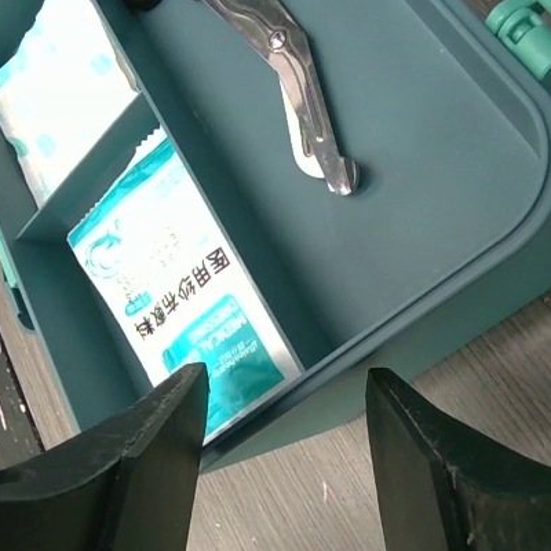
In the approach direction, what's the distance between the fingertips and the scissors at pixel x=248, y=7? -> 10.1 centimetres
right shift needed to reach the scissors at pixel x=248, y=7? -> No
